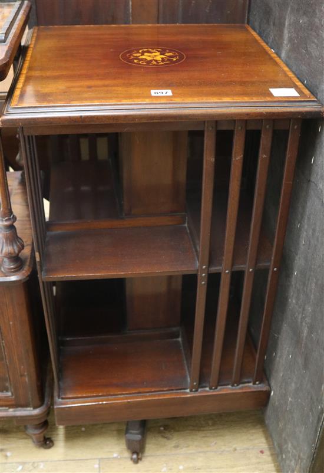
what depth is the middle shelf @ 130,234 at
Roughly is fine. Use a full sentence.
The estimated depth of the middle shelf @ 130,234 from the camera is 1.6 m.

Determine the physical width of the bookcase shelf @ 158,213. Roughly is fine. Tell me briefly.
Width-wise, the bookcase shelf @ 158,213 comes in at 0.5 m.

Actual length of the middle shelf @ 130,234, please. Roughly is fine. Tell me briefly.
The estimated length of the middle shelf @ 130,234 is 0.4 m.

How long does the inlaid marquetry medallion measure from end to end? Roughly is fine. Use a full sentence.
The longest measurement of the inlaid marquetry medallion is around 0.1 m.

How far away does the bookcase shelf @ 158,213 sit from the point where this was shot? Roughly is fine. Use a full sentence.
From where the picture was taken, the bookcase shelf @ 158,213 is about 1.6 m away.

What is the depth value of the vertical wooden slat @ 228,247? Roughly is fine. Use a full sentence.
The camera's distance to the vertical wooden slat @ 228,247 comes out to 1.5 m.

